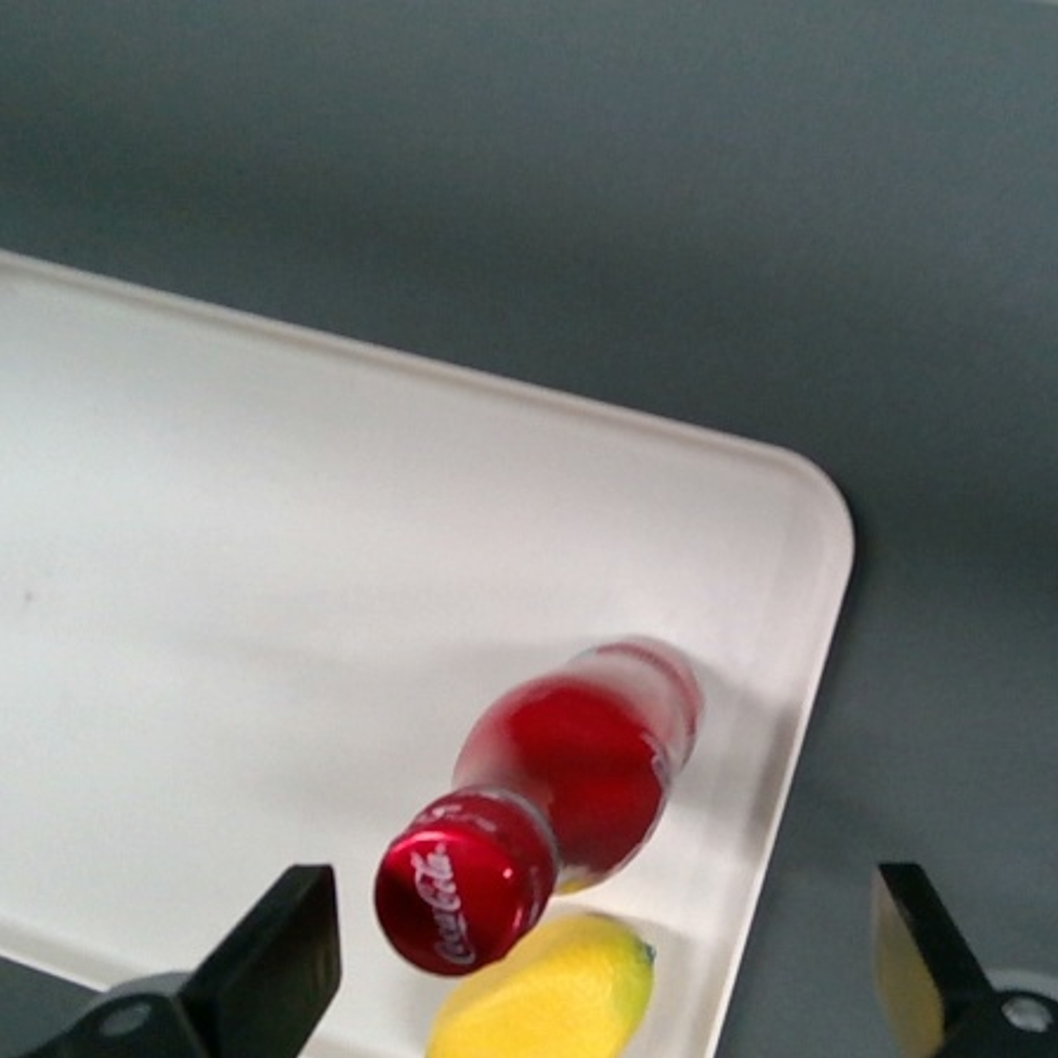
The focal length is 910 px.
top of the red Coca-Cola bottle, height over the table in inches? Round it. 7
